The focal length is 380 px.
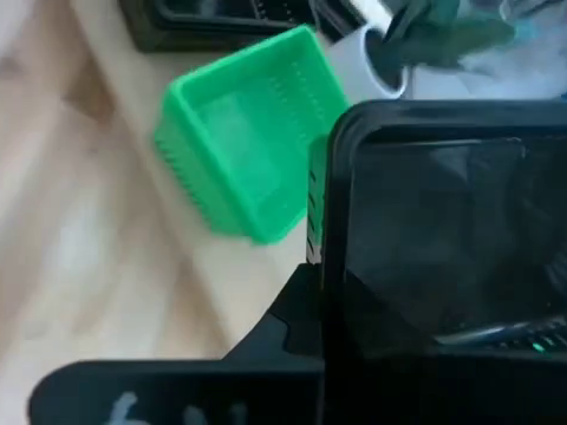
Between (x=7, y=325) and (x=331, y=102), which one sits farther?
(x=331, y=102)

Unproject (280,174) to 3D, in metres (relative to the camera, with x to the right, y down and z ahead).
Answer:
(-0.003, -0.035, 0.354)

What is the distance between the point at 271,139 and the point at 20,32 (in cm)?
21.1

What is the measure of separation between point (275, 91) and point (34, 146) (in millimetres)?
211

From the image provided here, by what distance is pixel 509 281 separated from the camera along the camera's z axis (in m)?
0.148

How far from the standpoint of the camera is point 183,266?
32.6 cm

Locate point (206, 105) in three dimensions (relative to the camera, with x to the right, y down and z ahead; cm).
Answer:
(-6.5, -9.0, 32.0)

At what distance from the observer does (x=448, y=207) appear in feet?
0.450

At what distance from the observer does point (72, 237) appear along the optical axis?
270 mm

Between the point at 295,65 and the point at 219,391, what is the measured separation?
1.154 feet

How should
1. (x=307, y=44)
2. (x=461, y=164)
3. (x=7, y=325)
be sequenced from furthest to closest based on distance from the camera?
(x=307, y=44), (x=7, y=325), (x=461, y=164)

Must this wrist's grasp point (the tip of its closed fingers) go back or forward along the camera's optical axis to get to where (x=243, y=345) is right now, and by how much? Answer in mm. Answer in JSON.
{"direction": "back", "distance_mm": 47}

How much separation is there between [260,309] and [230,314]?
0.031 metres

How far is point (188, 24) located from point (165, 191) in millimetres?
131

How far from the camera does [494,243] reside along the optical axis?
0.472 feet

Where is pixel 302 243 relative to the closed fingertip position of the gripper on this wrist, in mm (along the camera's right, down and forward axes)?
(12, 12, 270)

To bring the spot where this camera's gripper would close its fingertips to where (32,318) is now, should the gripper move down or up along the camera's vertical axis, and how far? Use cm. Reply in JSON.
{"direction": "down", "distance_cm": 5.1}

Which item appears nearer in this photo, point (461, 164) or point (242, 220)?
point (461, 164)

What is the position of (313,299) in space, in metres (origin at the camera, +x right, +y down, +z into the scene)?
(0.006, 0.018, 0.081)

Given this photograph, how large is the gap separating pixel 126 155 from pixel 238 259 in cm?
12.6

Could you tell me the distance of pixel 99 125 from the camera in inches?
11.85

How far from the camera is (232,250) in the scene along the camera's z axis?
322 millimetres

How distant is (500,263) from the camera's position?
14.6 centimetres

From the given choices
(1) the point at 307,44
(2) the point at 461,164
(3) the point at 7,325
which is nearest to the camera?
(2) the point at 461,164

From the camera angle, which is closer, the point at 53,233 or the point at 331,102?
the point at 53,233

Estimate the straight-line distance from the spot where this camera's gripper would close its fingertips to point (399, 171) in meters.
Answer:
0.051

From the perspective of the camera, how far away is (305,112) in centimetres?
36.4
